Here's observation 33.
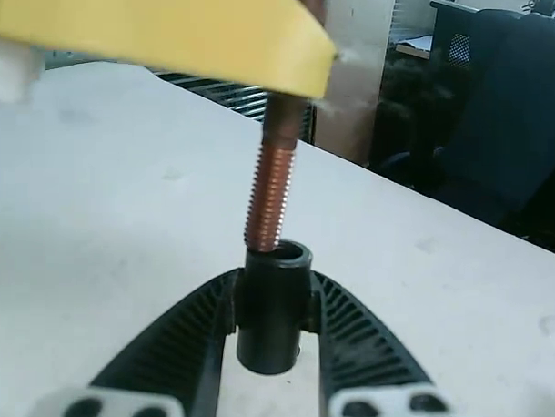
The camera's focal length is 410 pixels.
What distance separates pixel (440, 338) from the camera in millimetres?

Roughly 287 mm

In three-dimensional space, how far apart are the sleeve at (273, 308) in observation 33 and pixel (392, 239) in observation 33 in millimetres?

Roughly 286 mm

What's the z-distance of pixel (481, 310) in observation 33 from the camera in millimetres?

Roughly 316 mm

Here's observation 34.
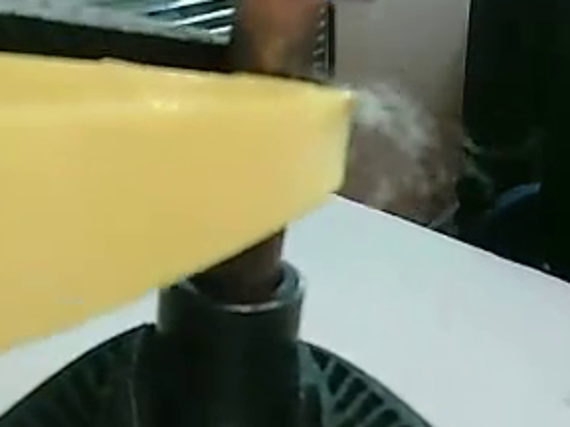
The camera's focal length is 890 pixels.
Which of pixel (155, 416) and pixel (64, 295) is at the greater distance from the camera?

Pixel (155, 416)

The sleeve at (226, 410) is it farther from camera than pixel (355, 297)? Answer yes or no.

No

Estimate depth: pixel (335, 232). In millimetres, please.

Roughly 561 mm

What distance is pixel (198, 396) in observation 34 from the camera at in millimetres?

Roughly 127 mm

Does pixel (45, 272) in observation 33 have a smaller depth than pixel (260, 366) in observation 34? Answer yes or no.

No

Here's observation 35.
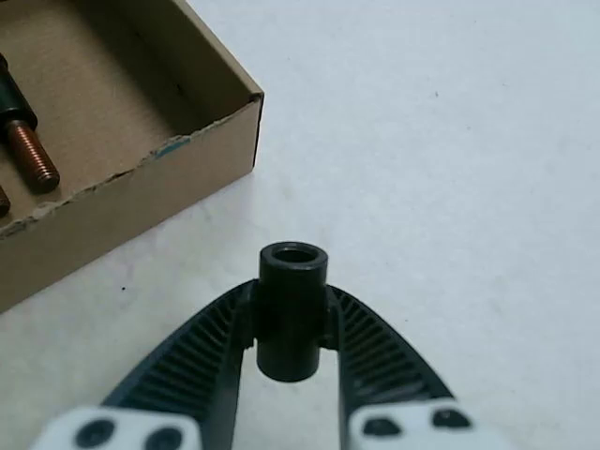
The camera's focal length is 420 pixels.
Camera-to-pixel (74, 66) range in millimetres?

Roughly 224 mm

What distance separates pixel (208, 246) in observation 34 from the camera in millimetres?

Roughly 102 mm

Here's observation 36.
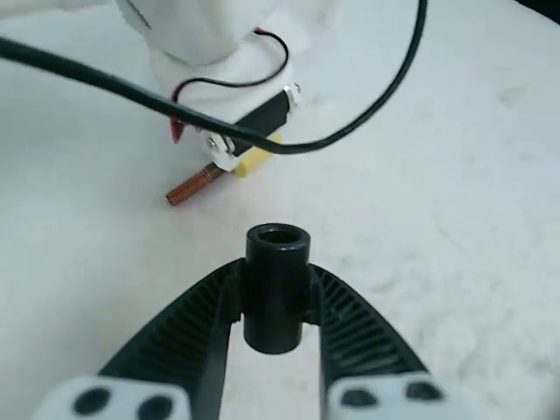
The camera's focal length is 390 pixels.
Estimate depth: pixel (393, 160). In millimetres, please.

Roughly 265 mm

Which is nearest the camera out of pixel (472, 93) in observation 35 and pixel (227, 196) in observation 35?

Pixel (227, 196) in observation 35

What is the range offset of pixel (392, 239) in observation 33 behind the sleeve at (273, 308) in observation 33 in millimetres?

Roughly 264 mm

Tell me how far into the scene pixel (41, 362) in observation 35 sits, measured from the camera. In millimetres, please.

Roughly 163 mm

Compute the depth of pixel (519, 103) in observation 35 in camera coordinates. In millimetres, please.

Roughly 253 mm

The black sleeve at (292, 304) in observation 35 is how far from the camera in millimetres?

Roughly 121 mm

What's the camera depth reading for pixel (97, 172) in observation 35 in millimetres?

Roughly 202 mm

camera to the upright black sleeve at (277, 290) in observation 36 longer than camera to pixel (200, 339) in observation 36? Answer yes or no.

Yes

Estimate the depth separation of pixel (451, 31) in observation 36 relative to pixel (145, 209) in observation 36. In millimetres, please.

Roughly 75 mm

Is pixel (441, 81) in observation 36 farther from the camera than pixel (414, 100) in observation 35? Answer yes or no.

Yes

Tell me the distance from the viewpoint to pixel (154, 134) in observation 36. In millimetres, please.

Roughly 265 mm

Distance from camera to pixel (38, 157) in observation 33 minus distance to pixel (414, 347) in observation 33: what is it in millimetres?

Roughly 146 mm

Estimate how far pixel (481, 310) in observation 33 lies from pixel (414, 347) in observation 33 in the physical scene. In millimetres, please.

Roughly 78 mm

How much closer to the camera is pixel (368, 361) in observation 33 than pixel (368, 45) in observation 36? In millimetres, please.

217 mm

